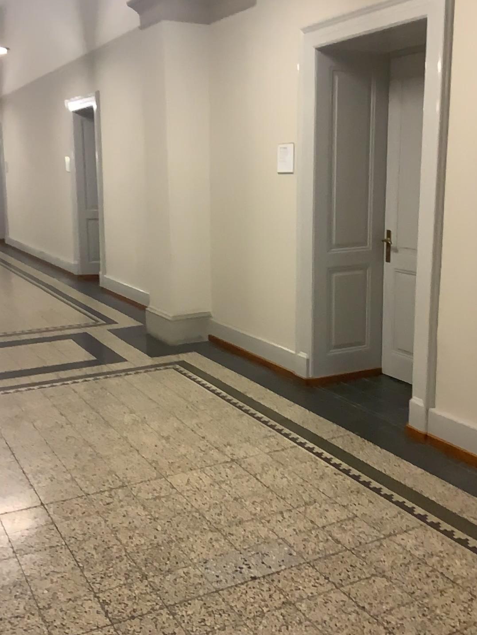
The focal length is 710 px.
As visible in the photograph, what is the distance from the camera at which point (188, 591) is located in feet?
8.66

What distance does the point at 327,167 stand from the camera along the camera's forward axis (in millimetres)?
4702

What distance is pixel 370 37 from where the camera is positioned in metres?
4.22

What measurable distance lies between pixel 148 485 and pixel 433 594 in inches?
58.0

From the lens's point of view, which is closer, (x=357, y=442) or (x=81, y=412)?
(x=357, y=442)

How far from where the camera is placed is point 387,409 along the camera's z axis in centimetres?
460

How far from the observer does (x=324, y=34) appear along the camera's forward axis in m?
4.43

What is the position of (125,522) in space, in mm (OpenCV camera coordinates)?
(-499, 898, 3150)

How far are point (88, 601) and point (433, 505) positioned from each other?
5.26ft

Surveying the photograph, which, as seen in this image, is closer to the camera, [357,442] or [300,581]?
[300,581]

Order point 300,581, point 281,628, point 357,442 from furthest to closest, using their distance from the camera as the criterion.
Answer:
point 357,442 → point 300,581 → point 281,628

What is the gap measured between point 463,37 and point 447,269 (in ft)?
3.97

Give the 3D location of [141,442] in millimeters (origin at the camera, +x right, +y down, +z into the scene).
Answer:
(-553, 712, 4071)

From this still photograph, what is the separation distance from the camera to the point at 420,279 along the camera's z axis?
155 inches

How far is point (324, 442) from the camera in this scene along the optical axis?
13.3 feet

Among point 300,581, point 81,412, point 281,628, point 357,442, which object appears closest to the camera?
point 281,628

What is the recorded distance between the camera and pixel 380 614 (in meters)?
2.51

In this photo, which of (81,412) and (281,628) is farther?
(81,412)

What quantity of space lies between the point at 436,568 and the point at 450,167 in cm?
205

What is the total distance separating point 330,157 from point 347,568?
283 centimetres

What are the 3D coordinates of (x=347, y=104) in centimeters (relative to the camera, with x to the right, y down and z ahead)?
(76, -149, 487)

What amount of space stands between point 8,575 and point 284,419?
6.82 feet

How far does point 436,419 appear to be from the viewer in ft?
13.2
